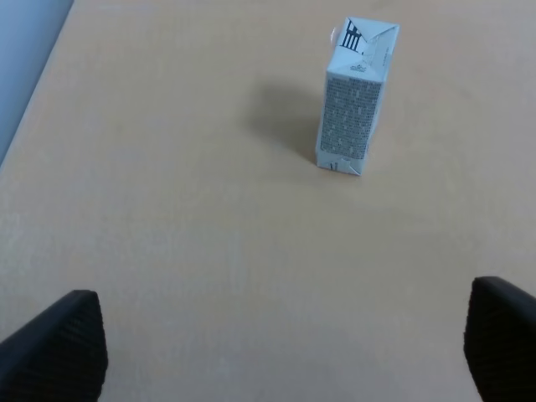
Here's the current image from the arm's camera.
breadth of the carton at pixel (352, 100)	1.6 inches
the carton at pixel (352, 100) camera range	14.5 inches
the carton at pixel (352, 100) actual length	4.8 inches
